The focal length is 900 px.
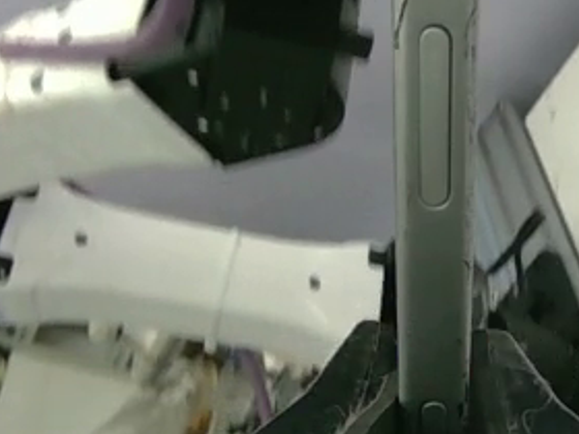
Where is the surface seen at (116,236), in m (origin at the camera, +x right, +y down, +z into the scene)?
(-0.086, 0.010, 0.485)

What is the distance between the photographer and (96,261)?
0.48 metres

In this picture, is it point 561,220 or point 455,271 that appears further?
point 561,220

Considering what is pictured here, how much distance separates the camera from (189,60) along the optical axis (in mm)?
292

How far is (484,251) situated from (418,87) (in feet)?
2.07

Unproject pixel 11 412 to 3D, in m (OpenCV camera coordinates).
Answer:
(-0.842, 0.608, 2.964)

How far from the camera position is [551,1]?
2.345 ft

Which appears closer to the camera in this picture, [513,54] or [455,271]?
[455,271]

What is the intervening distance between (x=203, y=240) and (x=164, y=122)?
171 mm

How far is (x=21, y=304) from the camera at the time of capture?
474 mm

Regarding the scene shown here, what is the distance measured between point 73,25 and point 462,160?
10.94 inches

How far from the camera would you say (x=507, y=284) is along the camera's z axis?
64.8 centimetres

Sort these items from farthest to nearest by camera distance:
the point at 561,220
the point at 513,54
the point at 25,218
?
the point at 513,54 > the point at 561,220 > the point at 25,218

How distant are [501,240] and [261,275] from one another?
264mm

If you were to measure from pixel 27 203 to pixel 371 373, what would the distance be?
1.286ft

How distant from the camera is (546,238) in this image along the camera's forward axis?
619 mm

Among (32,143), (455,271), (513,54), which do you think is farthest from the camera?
(513,54)

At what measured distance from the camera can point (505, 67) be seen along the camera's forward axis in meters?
0.75

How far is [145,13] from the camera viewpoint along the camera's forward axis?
0.32 metres

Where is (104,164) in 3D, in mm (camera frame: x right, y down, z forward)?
(-70, -20, 369)

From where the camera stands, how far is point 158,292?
477 mm

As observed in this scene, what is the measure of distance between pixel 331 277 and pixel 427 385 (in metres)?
0.39
